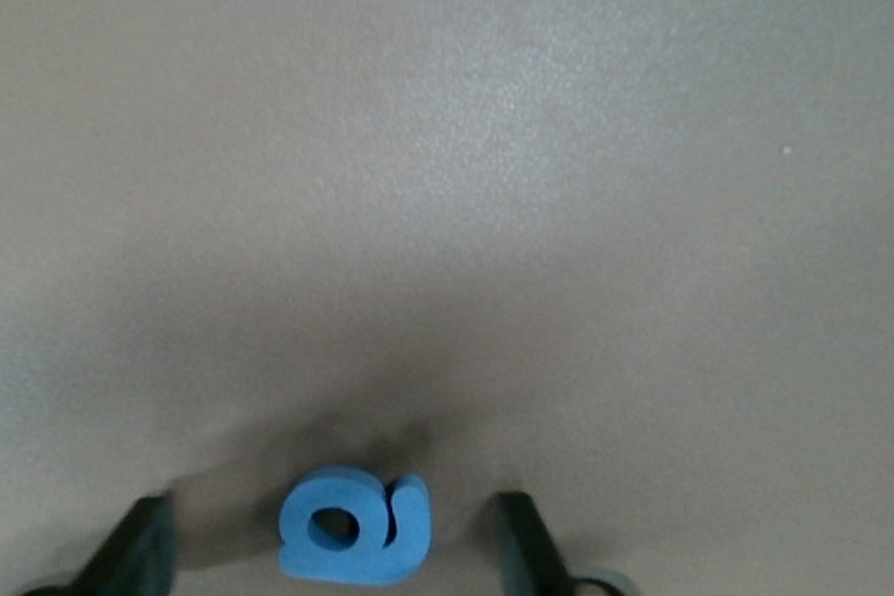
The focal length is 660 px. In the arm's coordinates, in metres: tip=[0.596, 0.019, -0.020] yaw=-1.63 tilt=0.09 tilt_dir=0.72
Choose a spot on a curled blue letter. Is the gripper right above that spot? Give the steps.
Curled blue letter: pixel (388, 550)
Where the gripper would land: (335, 513)
Gap right in the image ≈ 0.014 m
Gap up in the image ≈ 0.001 m
Image right, in the arm's axes = (cos(yaw), sin(yaw)) = (cos(-1.63), sin(-1.63)) = (-0.059, -0.998)
Image up, in the arm's axes = (-sin(yaw), cos(yaw)) = (0.998, -0.059)
Move = gap right × image right + gap up × image up = 0.014 × (-0.059, -0.998) + 0.001 × (0.998, -0.059) = (0.000, -0.014) m
Target = tip + move = (0.596, 0.019) + (0.000, -0.014) = (0.596, 0.005) m
Distance to move = √(0.000² + (-0.014)²) = 0.014 m
Lined up (within 0.02 m)? 0.014 < 0.02, so yes
